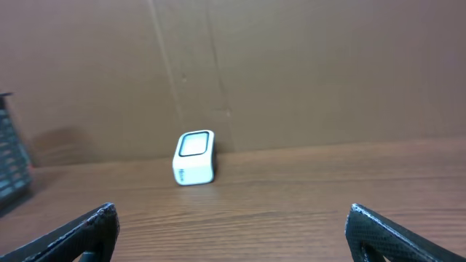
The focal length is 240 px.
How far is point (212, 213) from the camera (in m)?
0.44
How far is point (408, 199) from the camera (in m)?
0.38
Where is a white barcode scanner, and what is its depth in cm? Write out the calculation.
Position in the image: (194, 153)
Opposite edges: (174, 157), (214, 157)
Apparent span = 214 - 174 = 40 px
True span ~ 9.3 cm
Distance from the camera = focal length * true span / apparent span = 240 * 9.3 / 40 = 55.8 cm
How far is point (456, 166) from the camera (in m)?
0.44
